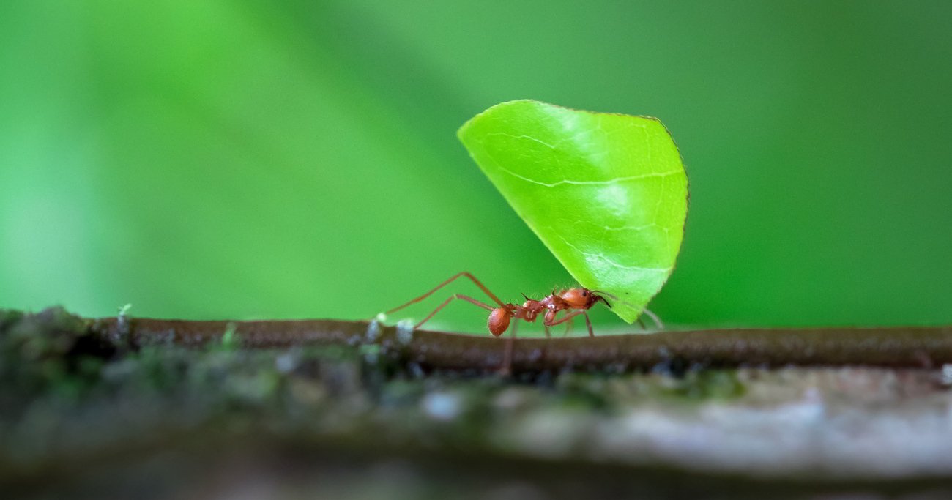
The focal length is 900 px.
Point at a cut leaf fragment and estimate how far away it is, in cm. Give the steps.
Location: (589, 192)
Endpoints: (491, 107), (673, 266)
Span in pixels = sqrt((673 - 491)^2 + (266 - 107)^2) = 242 px
Actual span: about 1.6 cm
Depth = focal length * actual span / span in pixels = 900 * 1.6 / 242 = 6.0 cm
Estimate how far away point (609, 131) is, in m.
0.056
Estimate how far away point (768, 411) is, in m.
0.044
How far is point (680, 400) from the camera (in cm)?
4.4
